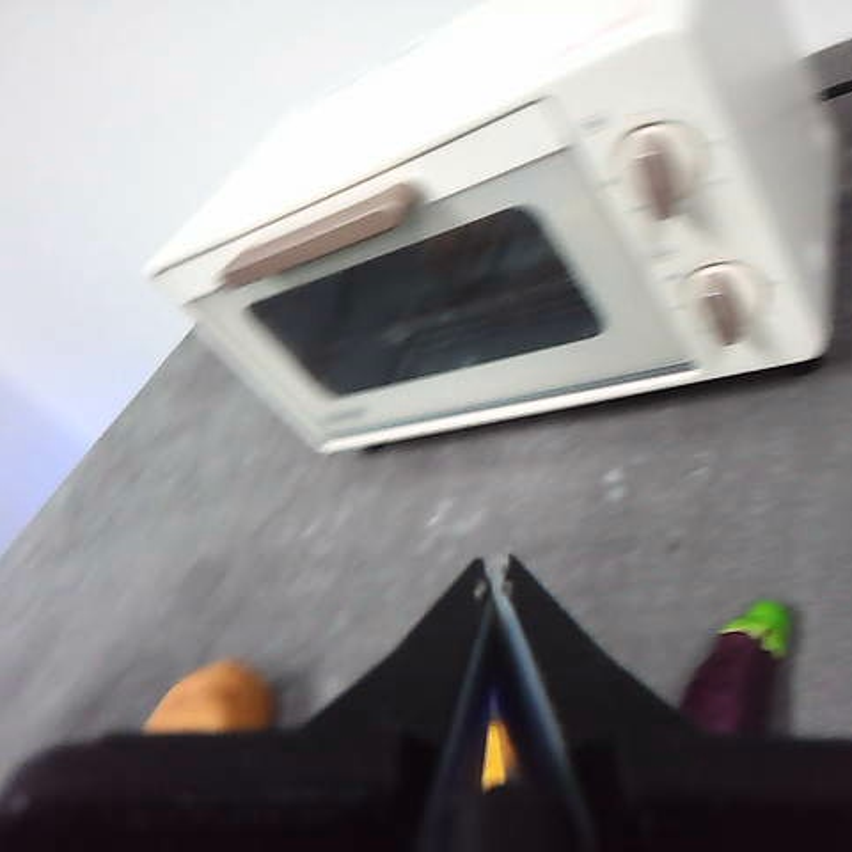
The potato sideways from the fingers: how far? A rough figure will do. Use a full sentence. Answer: Laterally, the potato lies away from the gripper tips by 6 inches to the left.
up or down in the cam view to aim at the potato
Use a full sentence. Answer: To aim directly at the potato, the end effector must shift, in its own camera frame, down.
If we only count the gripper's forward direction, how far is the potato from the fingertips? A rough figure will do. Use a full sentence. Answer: The potato lies ahead of the gripper tips, along the gripper axis, by 9 inches.
